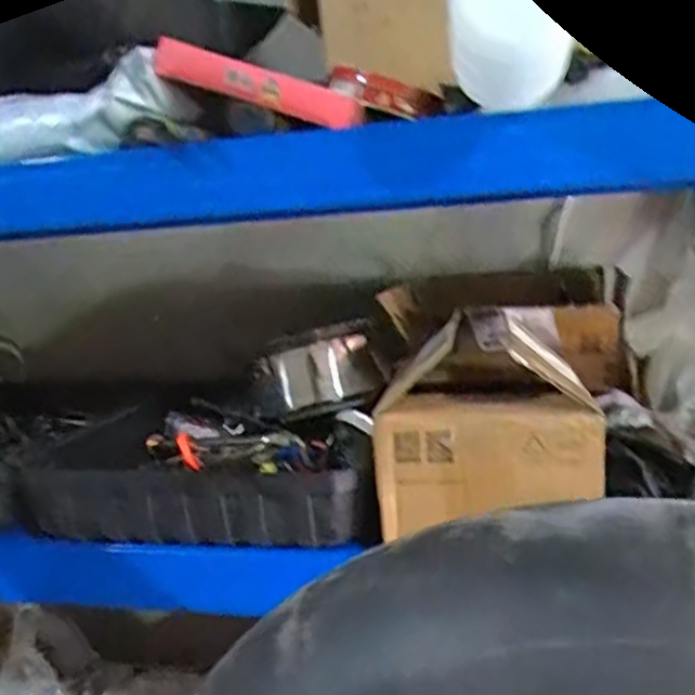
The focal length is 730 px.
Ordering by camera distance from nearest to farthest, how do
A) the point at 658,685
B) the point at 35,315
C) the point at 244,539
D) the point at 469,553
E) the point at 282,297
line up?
1. the point at 658,685
2. the point at 469,553
3. the point at 244,539
4. the point at 35,315
5. the point at 282,297

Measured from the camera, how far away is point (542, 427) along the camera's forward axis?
1.580 feet

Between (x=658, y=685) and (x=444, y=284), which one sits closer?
(x=658, y=685)

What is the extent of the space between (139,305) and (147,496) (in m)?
0.511

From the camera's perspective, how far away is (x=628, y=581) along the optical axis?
0.256 metres

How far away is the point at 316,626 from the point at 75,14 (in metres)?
0.556

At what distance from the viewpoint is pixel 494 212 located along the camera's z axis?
31.80 inches

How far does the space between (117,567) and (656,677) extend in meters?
0.436

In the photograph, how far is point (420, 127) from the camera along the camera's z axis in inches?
20.26

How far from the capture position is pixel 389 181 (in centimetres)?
54.1

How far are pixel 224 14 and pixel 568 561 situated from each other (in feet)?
1.974

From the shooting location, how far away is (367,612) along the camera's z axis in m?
0.294

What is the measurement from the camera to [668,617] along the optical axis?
0.808ft

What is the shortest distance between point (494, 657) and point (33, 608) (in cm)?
82.8

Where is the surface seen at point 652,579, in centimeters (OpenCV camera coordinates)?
(10.5, 8.0, 25.3)

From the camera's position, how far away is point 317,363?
674 mm

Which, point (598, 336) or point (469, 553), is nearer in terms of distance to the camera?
point (469, 553)

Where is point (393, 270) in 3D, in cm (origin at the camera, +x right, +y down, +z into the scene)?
(5.4, -9.1, 86.2)

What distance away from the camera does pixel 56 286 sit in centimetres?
90.8

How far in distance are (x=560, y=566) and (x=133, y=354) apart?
921mm

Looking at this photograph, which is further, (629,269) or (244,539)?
(629,269)

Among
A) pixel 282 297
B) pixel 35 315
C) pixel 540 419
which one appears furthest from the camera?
pixel 282 297

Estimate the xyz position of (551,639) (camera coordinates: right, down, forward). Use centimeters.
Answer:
(7.2, 10.3, 25.9)
